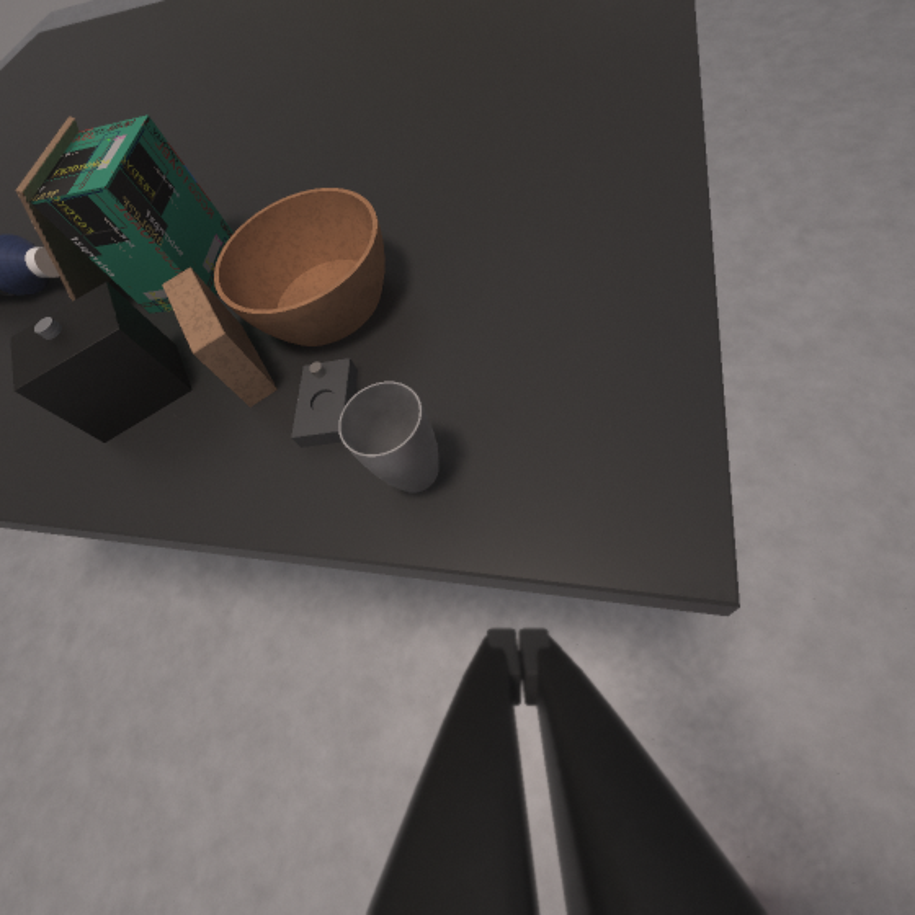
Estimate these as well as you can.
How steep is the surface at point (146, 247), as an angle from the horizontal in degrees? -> 90
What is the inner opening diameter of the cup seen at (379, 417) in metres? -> 0.047
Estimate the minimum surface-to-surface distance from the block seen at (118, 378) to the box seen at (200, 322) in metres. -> 0.036
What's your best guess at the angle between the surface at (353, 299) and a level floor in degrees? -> 76
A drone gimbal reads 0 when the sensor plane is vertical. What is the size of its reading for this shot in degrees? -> 59
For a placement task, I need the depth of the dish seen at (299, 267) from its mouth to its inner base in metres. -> 0.056
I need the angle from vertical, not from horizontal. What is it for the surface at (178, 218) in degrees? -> 0
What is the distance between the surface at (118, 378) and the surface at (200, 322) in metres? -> 0.093
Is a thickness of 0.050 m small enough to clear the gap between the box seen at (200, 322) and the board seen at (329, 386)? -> no
